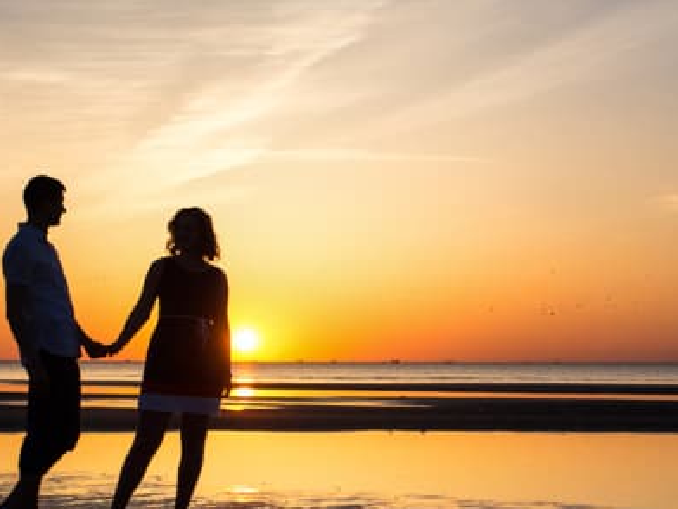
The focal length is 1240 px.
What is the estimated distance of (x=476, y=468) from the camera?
51.2ft

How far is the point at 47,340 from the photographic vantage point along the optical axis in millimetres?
9178

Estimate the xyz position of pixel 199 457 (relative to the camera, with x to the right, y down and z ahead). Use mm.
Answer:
(-1115, 1634, 9909)

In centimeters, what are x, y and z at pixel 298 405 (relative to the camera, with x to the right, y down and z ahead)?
(-120, 450, 3660)

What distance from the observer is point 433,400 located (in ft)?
139

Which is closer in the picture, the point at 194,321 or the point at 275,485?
the point at 194,321

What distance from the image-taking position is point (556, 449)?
748 inches

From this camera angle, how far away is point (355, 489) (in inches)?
502

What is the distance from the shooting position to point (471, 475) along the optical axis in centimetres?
1462

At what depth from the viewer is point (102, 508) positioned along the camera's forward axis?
35.4ft

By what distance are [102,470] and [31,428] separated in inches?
225

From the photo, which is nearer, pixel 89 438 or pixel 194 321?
pixel 194 321

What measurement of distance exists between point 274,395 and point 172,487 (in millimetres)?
35617

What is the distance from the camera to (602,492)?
40.9ft

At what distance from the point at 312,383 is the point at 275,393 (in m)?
24.4

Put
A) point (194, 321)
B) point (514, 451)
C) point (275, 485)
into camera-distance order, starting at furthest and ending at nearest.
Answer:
point (514, 451)
point (275, 485)
point (194, 321)

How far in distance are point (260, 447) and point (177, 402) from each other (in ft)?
31.2

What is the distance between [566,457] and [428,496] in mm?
5614

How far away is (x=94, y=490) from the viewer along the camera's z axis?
484 inches

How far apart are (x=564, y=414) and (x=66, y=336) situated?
22.7 m

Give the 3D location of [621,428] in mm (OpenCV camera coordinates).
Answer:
(5678, 3495, 24517)

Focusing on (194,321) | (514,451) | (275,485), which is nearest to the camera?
(194,321)
